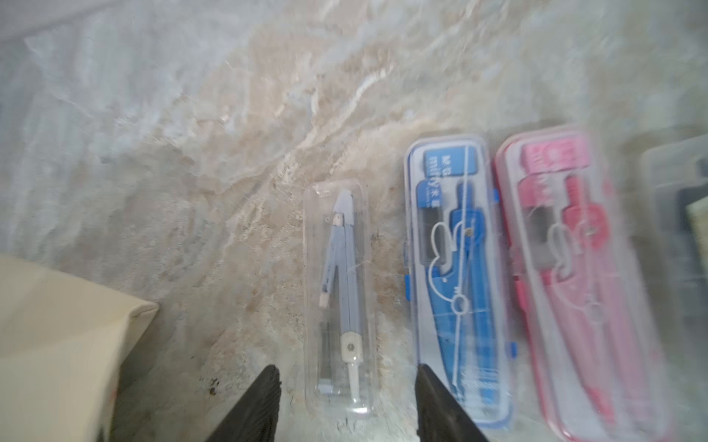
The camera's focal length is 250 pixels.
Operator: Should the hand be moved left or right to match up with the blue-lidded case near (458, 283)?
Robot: right
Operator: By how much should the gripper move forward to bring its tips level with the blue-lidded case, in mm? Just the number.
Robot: 54
